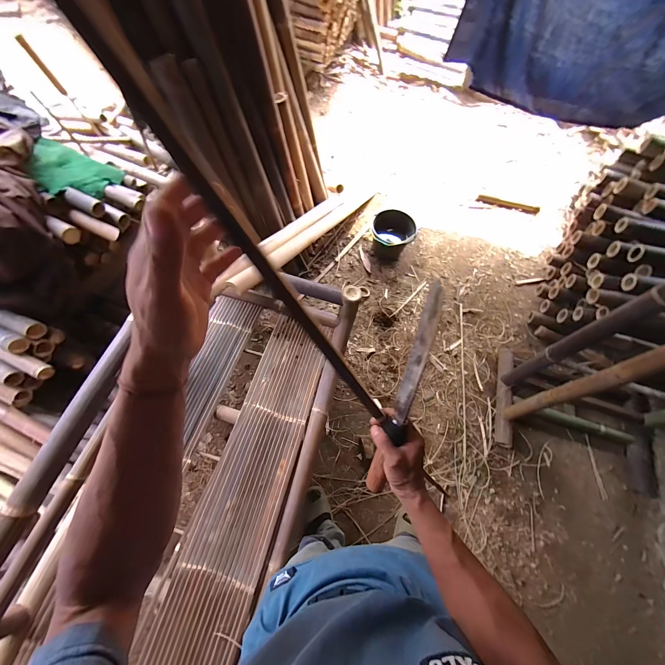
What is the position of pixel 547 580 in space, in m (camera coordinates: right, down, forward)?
(0.861, 0.991, 1.140)

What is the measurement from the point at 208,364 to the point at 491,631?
1.072 m

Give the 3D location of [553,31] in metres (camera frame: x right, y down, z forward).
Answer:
(0.937, -1.275, 1.206)

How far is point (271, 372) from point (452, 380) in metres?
0.949

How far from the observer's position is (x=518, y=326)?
63.79 inches

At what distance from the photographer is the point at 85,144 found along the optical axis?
137.9 centimetres

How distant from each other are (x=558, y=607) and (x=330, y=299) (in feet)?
4.953

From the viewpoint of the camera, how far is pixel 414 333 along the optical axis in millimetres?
1589

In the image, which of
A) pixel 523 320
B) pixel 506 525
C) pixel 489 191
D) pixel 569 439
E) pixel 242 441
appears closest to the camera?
pixel 242 441

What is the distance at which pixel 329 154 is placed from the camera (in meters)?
2.175

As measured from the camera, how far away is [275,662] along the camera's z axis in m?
0.267

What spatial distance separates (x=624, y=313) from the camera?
0.870 metres

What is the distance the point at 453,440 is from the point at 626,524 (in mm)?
770

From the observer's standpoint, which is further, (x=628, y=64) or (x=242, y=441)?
(x=628, y=64)

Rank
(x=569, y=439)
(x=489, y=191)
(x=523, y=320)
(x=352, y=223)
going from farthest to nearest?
(x=489, y=191), (x=352, y=223), (x=523, y=320), (x=569, y=439)

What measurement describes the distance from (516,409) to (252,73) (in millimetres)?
1647

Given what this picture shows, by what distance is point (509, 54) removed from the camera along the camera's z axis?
1313 millimetres

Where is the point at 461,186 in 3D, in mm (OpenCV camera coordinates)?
(943, -1061, 2077)

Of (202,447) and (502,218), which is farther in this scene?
(502,218)

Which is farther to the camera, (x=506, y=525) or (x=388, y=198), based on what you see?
(x=388, y=198)

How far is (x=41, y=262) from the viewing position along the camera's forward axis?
3.325 ft

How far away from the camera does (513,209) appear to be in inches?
79.21

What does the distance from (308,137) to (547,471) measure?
78.53 inches
